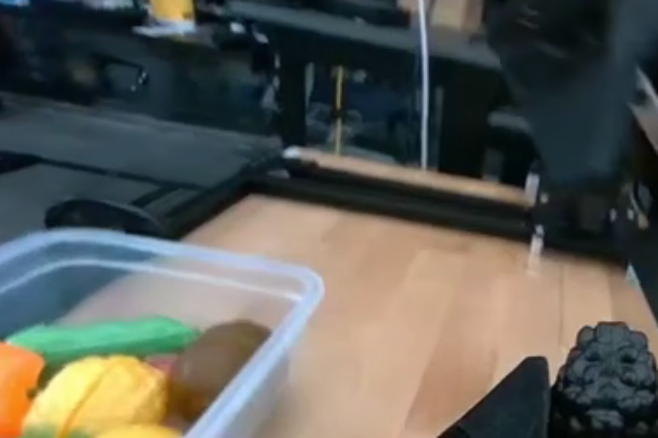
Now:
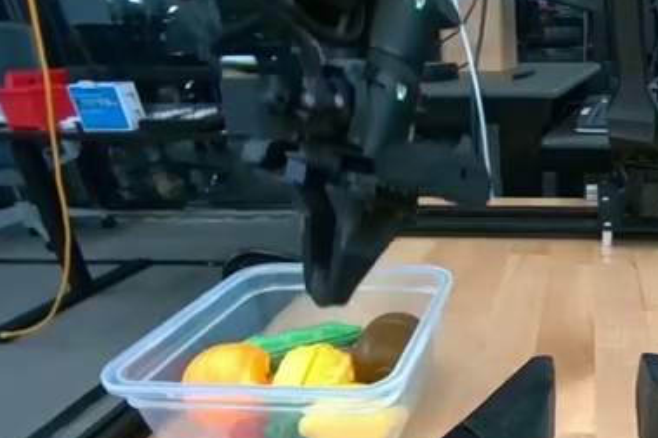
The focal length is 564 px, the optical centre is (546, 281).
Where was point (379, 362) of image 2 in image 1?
[198, 390]
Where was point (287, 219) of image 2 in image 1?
[210, 140]
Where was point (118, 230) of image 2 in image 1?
[6, 115]
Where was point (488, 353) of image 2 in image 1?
[361, 380]
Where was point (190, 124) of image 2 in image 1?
[96, 12]
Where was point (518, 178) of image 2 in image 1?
[456, 151]
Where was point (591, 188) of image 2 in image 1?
[532, 181]
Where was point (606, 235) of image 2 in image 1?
[536, 243]
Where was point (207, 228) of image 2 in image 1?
[116, 133]
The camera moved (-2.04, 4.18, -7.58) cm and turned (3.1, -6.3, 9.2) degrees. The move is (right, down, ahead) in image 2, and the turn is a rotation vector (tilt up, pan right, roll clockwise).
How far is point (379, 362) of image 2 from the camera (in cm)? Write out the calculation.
In image 1: (198, 390)
Lens distortion: small
Without the rotation = (198, 390) rotated by (-3.1, 6.3, -9.2) degrees = (297, 462)
Shift in y = 462 − 362 = 100 px
Pixels from centre = 462 − 281 = 181 px
Depth = (focal length × move down − pixels from centre × move ahead) ÷ shift = (564 × 4.18 − 181 × (-7.58)) ÷ 100 = (2357.52 − (-1371.98)) ÷ 100 = 3729.5 ÷ 100 = 37.3 cm
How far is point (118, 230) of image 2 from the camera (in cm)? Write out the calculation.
In image 1: (6, 115)
Lens distortion: too large to triangulate
Estimated depth ≈ 318.9 cm
